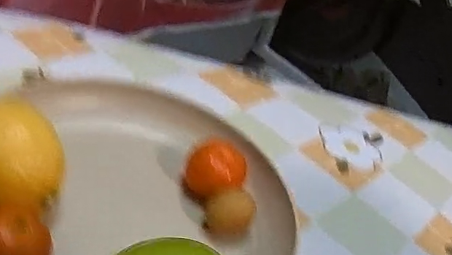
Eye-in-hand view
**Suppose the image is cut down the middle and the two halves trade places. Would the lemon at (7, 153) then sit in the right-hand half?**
yes

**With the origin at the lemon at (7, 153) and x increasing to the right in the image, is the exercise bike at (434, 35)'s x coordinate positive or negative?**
positive

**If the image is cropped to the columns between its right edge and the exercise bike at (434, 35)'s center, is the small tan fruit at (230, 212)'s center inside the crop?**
no

